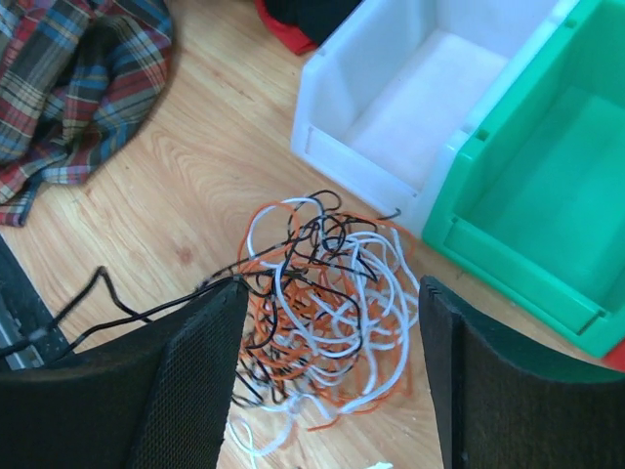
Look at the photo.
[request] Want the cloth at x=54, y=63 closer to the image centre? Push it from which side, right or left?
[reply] left
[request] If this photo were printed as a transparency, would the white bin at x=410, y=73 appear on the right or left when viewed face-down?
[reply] left
